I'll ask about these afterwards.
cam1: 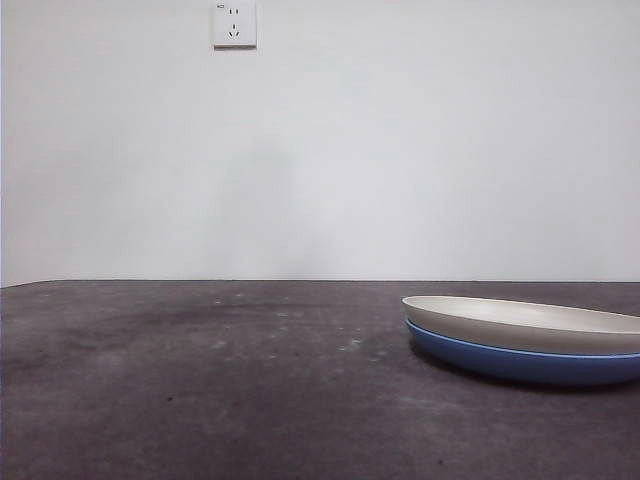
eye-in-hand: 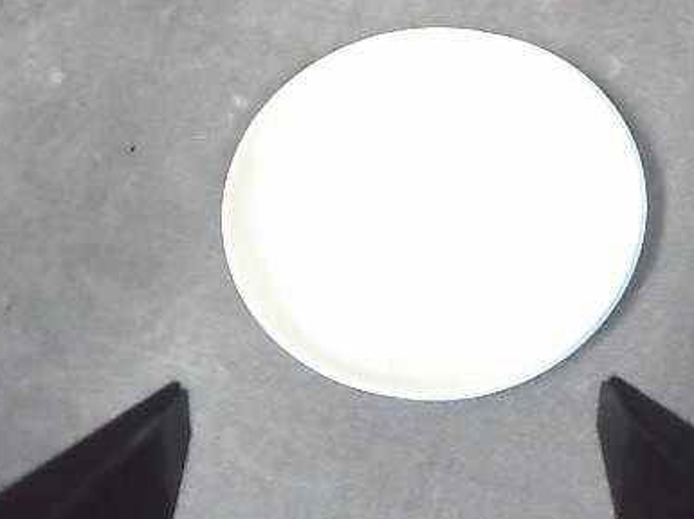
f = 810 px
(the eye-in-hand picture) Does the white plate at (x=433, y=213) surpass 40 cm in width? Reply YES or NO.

NO.

